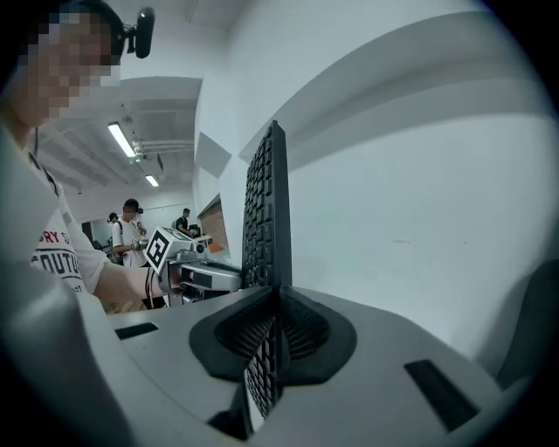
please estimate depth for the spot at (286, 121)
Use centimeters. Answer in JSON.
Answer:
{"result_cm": 41.1}
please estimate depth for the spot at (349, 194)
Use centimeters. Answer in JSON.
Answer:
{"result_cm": 40.0}
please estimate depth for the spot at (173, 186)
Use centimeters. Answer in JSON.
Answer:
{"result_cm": 438.2}
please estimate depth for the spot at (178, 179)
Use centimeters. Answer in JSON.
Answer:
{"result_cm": 443.7}
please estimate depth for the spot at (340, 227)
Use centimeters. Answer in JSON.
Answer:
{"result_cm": 44.6}
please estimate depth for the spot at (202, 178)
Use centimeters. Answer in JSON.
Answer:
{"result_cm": 204.8}
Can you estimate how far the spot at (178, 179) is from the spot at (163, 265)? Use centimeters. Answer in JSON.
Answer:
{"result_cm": 601.2}
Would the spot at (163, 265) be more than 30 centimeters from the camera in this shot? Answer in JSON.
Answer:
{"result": false}
